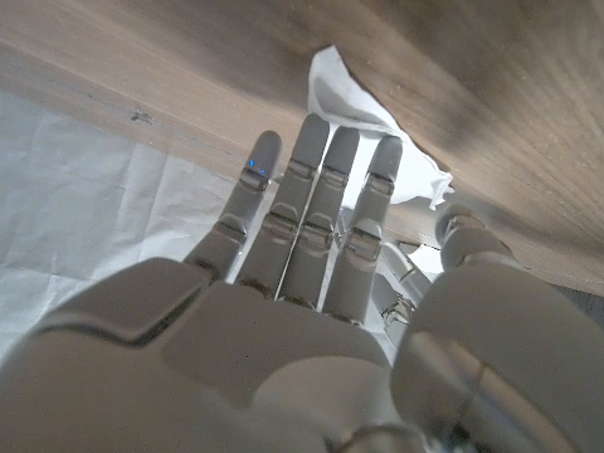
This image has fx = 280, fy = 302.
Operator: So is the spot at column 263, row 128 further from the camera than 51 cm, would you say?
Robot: No.
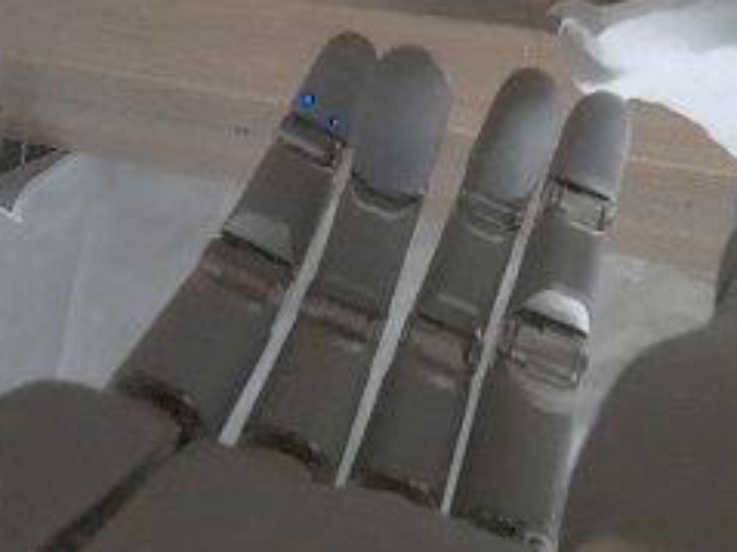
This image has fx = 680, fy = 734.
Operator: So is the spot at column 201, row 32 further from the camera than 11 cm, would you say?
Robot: Yes.
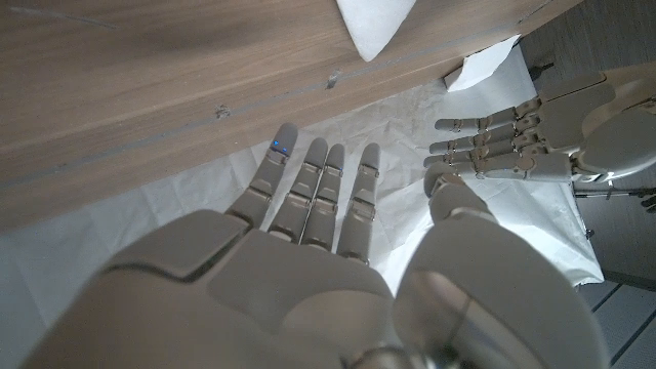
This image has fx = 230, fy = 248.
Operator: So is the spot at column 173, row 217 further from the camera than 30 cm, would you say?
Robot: Yes.
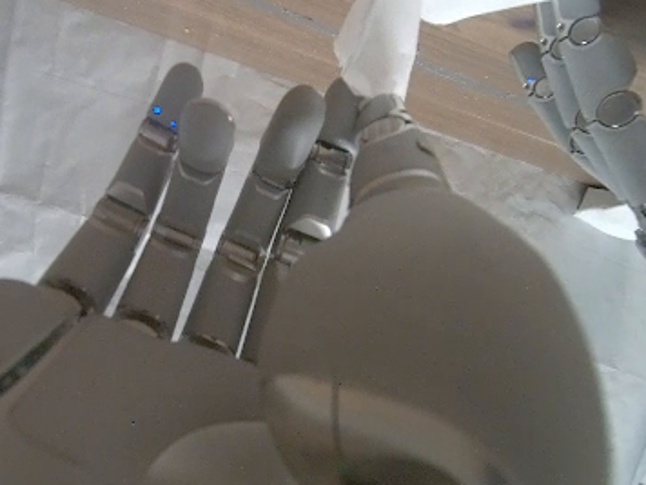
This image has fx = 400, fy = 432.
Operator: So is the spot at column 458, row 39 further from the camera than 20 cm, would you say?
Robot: Yes.
